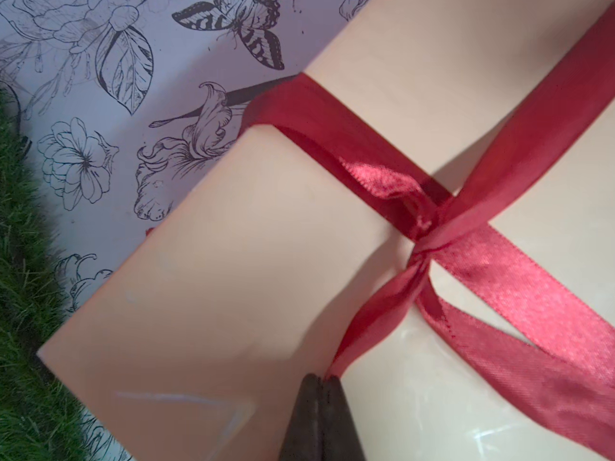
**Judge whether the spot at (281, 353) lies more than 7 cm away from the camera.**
Yes

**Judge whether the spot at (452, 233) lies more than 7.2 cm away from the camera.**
Yes

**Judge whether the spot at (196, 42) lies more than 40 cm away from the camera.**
No

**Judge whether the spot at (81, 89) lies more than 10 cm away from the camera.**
Yes

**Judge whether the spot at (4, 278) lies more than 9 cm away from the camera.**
Yes

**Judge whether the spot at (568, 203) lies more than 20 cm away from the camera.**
No

